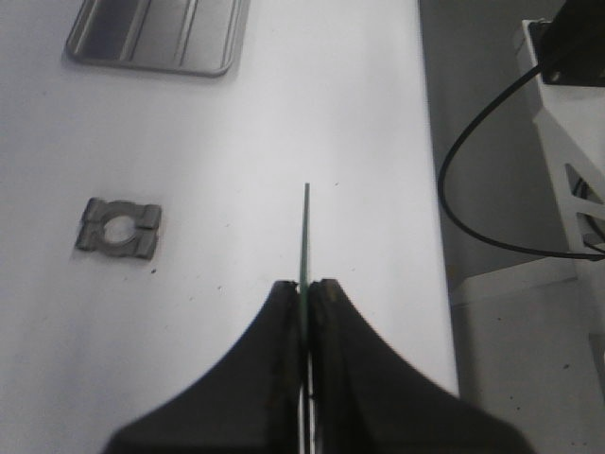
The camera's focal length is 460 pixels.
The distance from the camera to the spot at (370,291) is 336 millimeters.
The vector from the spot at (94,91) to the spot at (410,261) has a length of 301 millimeters.
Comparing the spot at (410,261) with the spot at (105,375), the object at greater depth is the spot at (410,261).
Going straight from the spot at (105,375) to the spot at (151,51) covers 280 millimeters.
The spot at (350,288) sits 336 millimeters from the camera.
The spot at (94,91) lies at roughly 402 millimeters from the camera.
